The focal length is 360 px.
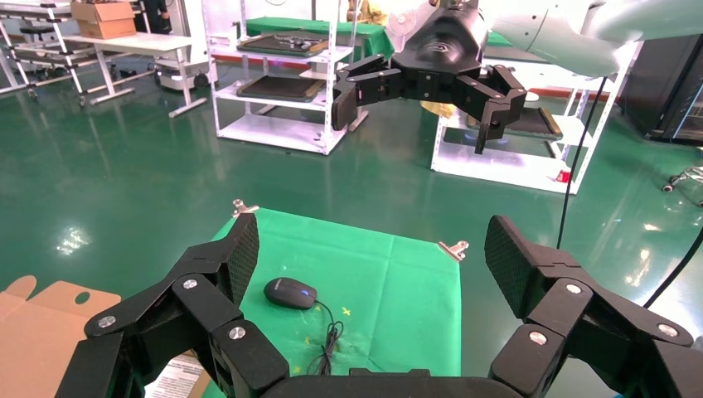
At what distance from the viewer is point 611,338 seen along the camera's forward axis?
0.10 metres

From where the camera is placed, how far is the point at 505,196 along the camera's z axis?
2.37 m

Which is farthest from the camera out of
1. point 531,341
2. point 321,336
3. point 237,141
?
point 237,141

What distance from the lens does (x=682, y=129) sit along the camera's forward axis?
10.142 feet

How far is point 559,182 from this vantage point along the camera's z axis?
2504mm

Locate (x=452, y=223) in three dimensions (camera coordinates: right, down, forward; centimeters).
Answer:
(58.3, 11.8, 211.0)

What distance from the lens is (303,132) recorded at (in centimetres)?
302.6

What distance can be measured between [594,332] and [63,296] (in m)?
0.85

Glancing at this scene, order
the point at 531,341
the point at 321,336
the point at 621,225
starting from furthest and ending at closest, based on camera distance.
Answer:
the point at 621,225, the point at 321,336, the point at 531,341

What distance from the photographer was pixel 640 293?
5.391ft

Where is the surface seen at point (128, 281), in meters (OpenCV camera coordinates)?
(-1.030, 0.361, 1.650)

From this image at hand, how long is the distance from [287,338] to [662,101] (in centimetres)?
384.4

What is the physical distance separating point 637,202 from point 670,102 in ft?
4.57

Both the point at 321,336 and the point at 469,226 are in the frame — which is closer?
the point at 321,336

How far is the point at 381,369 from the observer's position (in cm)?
60.4

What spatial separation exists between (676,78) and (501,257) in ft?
13.05

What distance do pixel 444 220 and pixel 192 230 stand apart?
4.675ft

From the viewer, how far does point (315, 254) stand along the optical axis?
82.1cm

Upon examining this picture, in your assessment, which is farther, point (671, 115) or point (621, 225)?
point (671, 115)

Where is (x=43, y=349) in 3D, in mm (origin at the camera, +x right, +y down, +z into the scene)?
(-497, 236, 576)

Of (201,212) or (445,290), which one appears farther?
(201,212)

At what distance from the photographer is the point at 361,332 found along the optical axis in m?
0.66

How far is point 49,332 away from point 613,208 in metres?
2.68
